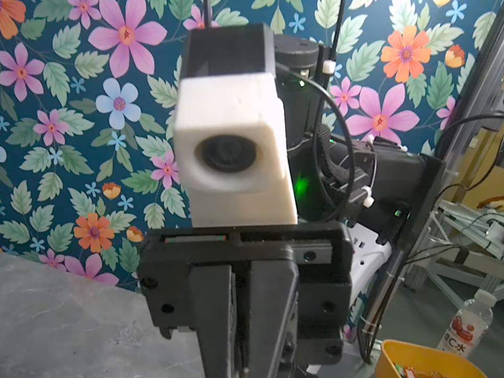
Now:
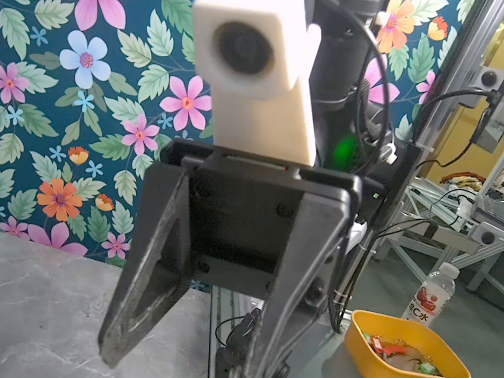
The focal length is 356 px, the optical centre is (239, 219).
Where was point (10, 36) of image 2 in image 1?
[53, 87]
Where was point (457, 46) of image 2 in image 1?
[475, 71]
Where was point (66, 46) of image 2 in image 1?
[101, 93]
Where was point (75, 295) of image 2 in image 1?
[106, 322]
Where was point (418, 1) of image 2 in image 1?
[433, 31]
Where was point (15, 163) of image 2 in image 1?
[54, 199]
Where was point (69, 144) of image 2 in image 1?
[103, 181]
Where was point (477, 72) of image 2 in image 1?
[498, 95]
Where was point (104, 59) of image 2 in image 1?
[135, 102]
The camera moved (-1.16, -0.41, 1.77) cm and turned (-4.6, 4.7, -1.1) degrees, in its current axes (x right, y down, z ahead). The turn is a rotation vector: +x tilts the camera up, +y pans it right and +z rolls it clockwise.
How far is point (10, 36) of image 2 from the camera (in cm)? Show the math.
Same point in image 1: (53, 87)
Lens distortion: small, but non-square pixels can throw off triangulation
Depth by eye ≈ 62.3 cm
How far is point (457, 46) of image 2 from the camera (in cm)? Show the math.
Same point in image 1: (475, 71)
Lens distortion: small, but non-square pixels can throw off triangulation
Depth by eye ≈ 64.7 cm
